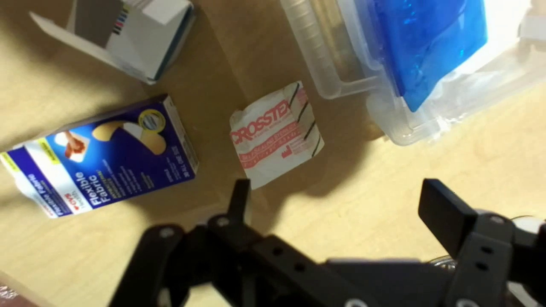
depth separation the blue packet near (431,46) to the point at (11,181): 3.6 cm
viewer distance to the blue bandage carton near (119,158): 24.9 cm
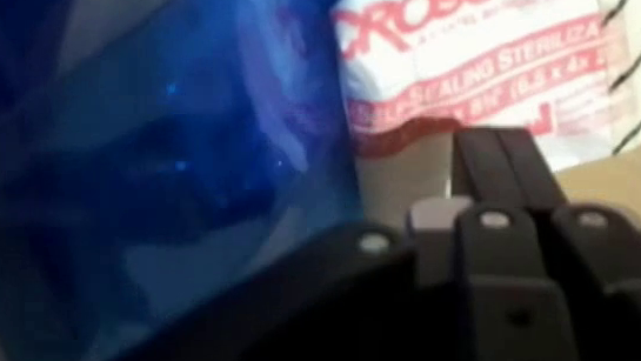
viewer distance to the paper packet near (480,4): 16.1 cm
